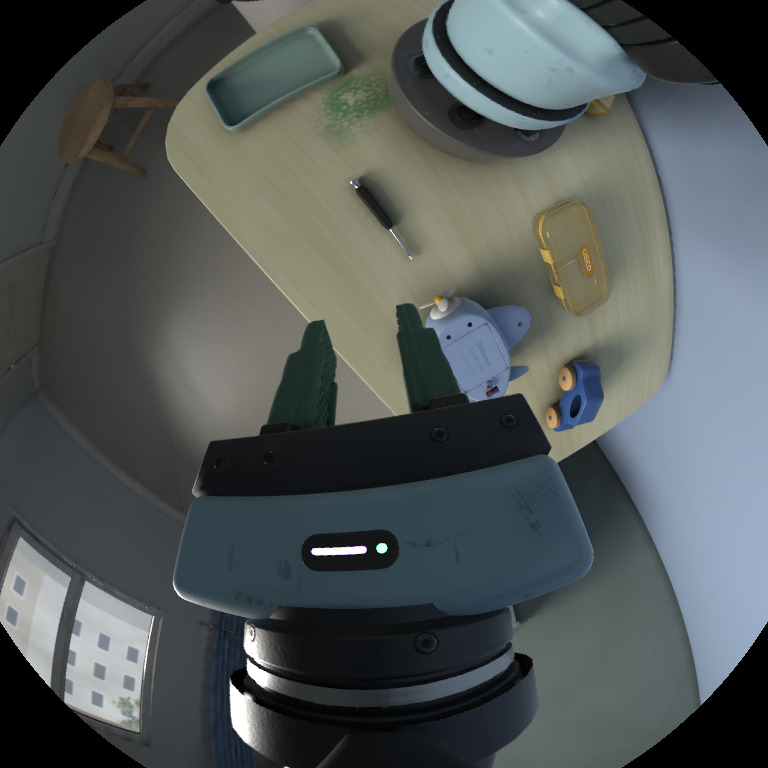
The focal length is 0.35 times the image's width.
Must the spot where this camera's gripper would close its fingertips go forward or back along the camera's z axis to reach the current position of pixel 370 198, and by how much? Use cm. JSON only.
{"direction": "forward", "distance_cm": 4.9}

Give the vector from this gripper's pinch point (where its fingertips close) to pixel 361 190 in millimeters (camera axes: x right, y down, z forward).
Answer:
(-9, -140, 44)

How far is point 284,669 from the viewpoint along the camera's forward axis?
24 mm

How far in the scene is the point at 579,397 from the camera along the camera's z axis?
311mm

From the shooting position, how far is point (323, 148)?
0.174 metres

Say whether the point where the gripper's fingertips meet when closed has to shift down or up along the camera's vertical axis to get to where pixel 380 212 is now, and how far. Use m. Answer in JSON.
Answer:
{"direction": "up", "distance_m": 0.123}

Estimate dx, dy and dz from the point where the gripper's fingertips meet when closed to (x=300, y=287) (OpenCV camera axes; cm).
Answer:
(-7.3, -6.8, 10.3)

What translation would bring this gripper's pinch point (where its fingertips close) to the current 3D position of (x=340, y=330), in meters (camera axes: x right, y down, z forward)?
(-0.035, -0.029, 0.133)

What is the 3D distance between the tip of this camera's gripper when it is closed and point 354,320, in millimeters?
134

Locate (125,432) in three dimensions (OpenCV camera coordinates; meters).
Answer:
(-1.611, 0.302, 1.132)

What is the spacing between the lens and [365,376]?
12.59 inches

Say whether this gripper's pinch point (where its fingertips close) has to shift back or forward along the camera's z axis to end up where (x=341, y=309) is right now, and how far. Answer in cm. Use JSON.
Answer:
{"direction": "forward", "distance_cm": 12.0}

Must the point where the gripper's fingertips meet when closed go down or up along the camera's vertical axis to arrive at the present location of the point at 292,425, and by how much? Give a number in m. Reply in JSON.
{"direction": "down", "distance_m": 0.042}

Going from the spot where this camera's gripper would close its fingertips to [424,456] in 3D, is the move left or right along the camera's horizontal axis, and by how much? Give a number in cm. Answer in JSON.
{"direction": "right", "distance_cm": 2.0}

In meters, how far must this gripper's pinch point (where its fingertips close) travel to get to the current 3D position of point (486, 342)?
0.137

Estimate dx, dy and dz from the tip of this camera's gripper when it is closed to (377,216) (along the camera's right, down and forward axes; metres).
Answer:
(0.005, -0.120, 0.060)

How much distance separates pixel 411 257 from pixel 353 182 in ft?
0.293

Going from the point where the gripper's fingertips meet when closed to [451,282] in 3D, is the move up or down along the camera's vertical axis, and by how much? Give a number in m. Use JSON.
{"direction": "up", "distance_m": 0.074}
